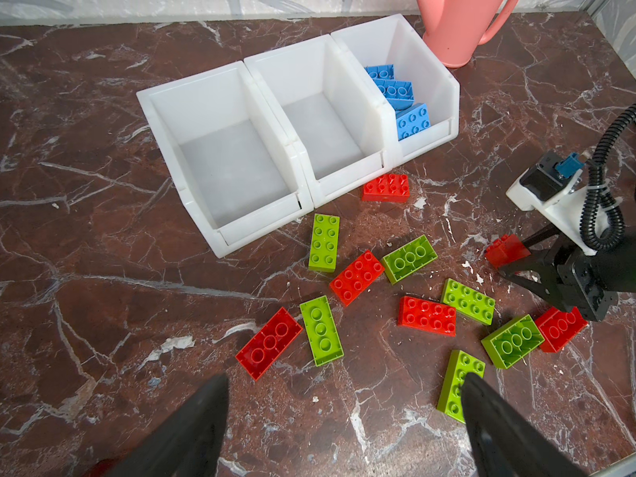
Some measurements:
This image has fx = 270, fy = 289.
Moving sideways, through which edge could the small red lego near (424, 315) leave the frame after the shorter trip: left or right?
Right
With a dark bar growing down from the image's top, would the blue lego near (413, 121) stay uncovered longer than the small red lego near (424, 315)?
No
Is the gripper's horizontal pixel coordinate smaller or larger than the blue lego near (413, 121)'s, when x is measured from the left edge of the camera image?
Smaller
